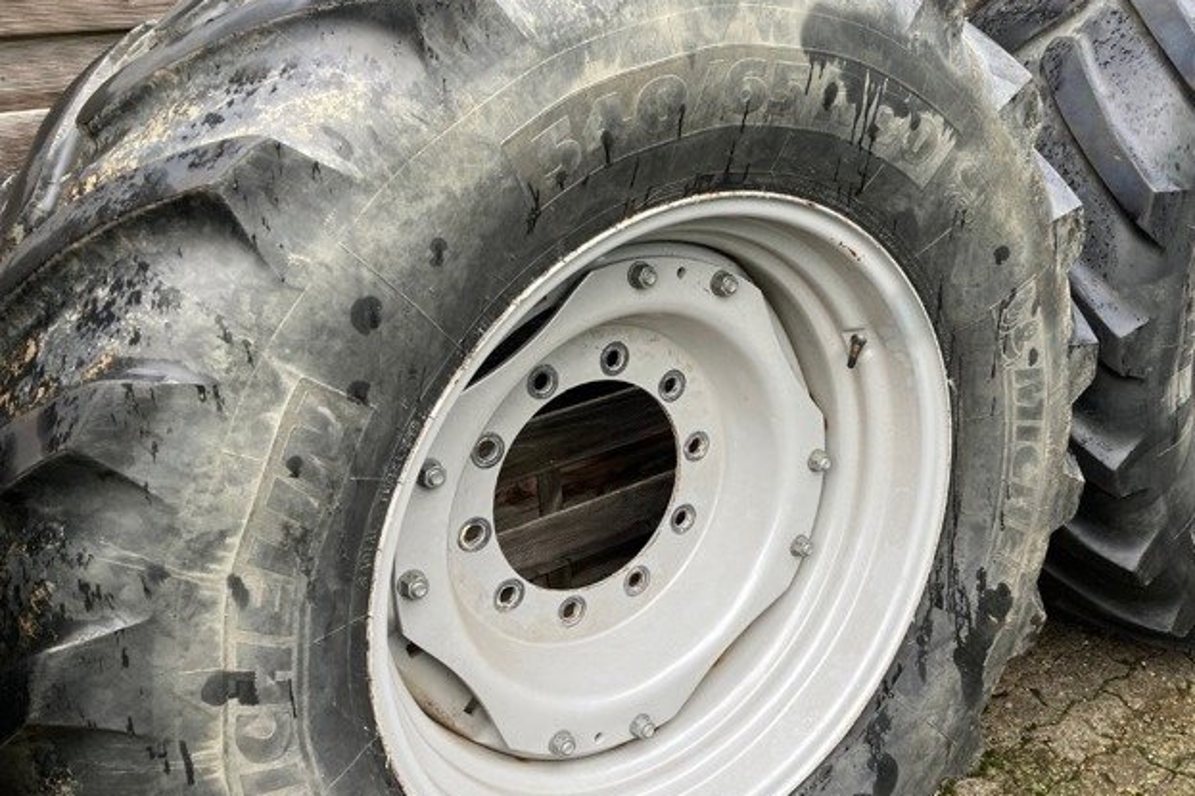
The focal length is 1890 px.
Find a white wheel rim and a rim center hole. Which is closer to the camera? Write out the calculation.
White wheel rim: at (743, 534), depth ~ 236.4 cm
Rim center hole: at (585, 484), depth ~ 271.4 cm
Comparison: 236.4 < 271.4
Closer: white wheel rim
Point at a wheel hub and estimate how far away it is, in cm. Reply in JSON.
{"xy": [689, 499], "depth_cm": 234.7}
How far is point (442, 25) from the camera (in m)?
1.745
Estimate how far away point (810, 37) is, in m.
1.952
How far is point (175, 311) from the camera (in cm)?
167.5
